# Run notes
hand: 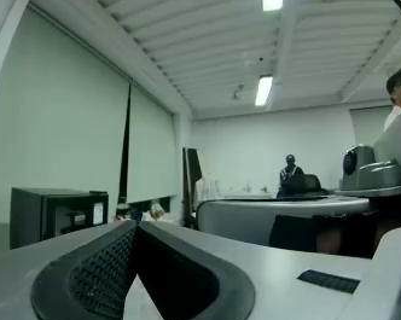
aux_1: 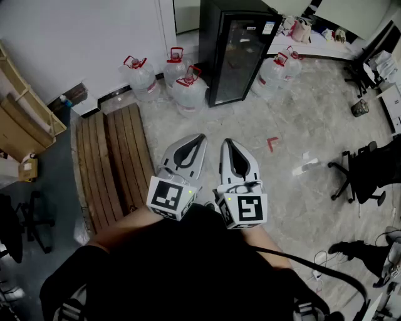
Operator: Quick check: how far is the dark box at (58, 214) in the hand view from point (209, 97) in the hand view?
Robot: 4.22 meters
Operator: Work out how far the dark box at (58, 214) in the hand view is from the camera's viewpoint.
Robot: 0.64 meters
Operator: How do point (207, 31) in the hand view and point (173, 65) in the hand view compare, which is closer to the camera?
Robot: point (207, 31) in the hand view
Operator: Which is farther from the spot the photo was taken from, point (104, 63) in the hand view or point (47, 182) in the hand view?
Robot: point (104, 63) in the hand view
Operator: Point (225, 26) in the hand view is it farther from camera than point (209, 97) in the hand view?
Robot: nope
